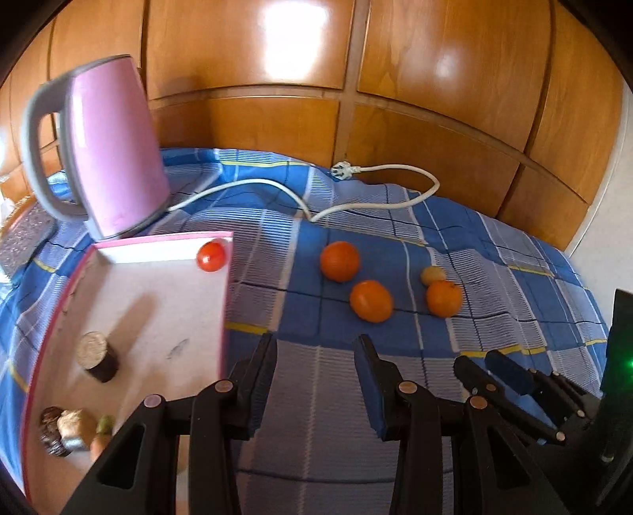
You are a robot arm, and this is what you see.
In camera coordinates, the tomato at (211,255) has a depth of 0.211 m.
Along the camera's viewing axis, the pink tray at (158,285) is 0.203 m out.
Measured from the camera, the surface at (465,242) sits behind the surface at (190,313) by 0.124 m.
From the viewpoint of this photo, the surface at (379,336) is 0.205 m away.
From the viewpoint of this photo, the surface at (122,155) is 0.189 m away.
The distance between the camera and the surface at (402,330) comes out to 0.212 m.
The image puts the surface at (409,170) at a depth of 0.392 m.
